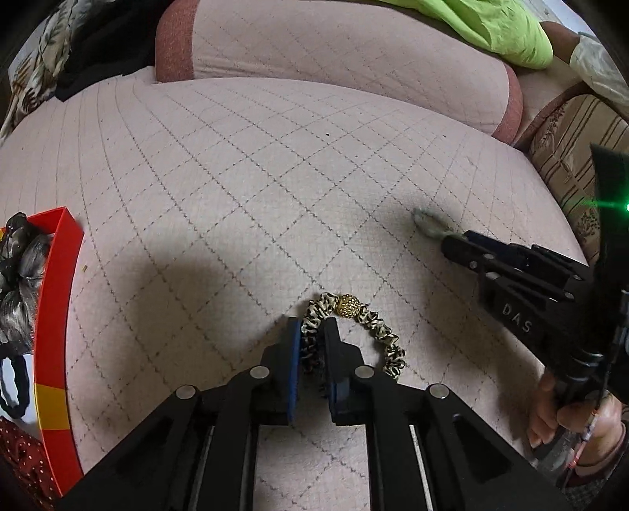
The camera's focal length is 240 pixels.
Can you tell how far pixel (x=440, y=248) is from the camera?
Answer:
about 6.7 inches
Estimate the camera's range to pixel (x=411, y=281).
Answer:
about 5.9 inches
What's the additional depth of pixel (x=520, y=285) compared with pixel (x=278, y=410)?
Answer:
about 1.1 inches
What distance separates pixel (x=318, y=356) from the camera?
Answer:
about 4.5 inches
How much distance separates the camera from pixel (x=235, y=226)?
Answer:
about 5.7 inches
